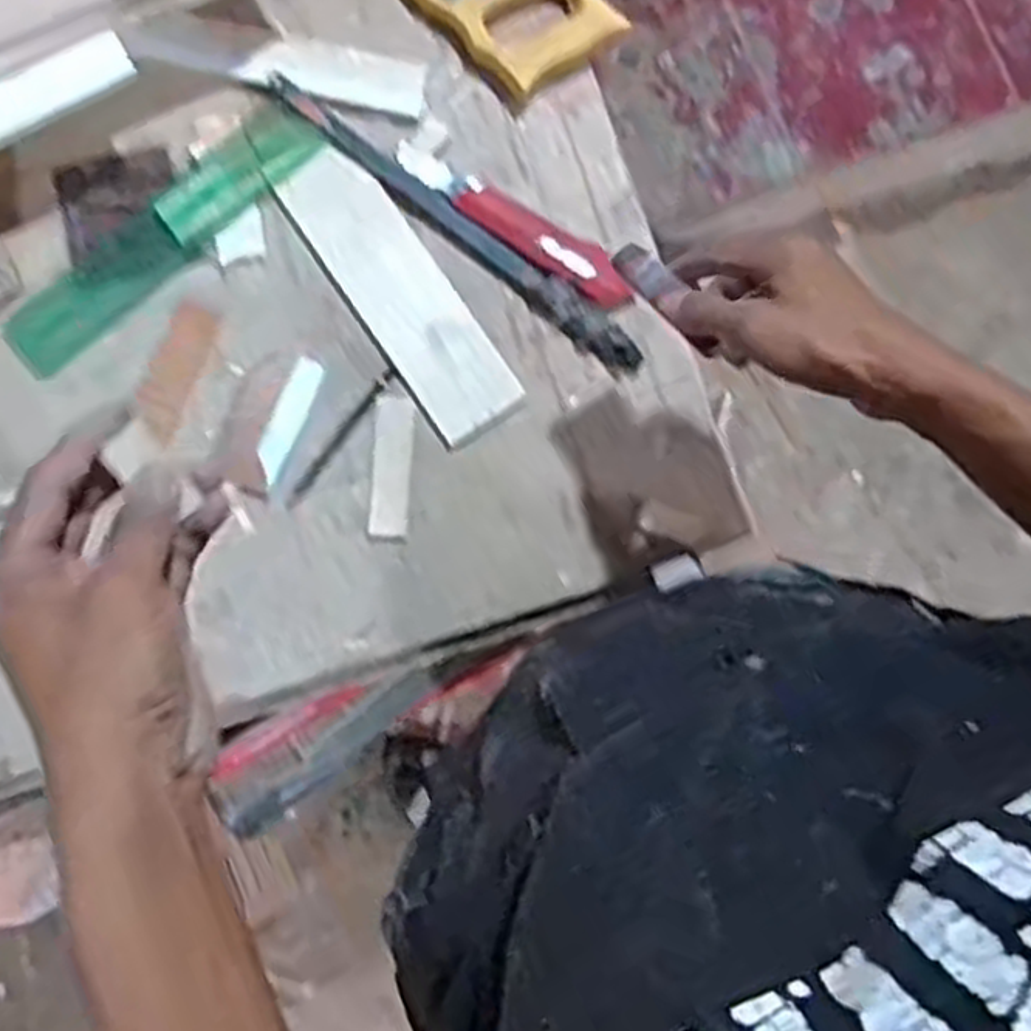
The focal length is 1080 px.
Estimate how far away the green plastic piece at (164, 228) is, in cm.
71.9
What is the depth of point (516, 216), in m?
0.720
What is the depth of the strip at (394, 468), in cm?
69.7
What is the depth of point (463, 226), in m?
0.719
